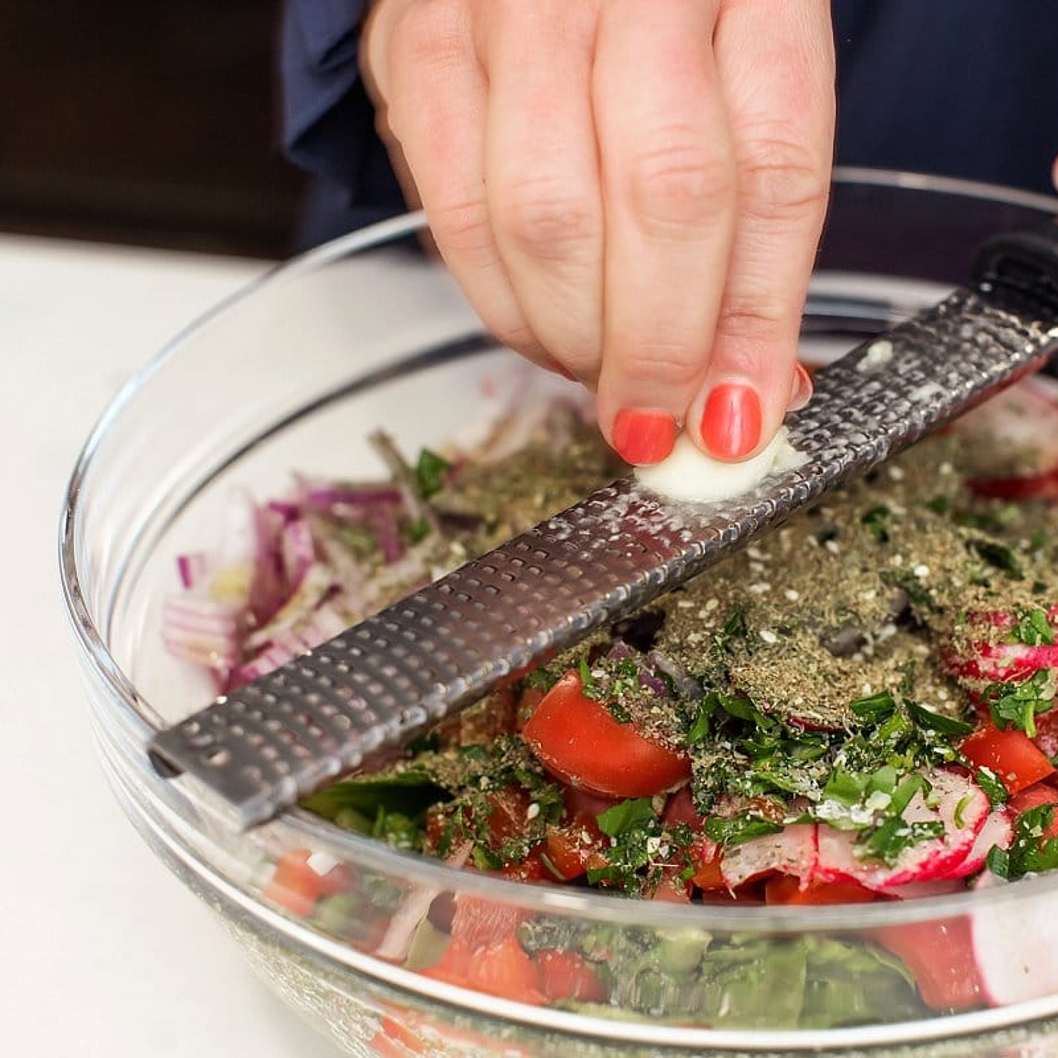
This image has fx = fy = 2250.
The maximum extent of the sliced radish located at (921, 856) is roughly 1.2 inches.
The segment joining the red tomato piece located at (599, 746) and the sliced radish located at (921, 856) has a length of 2.4 inches.
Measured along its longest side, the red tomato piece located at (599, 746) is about 1.1 inches.
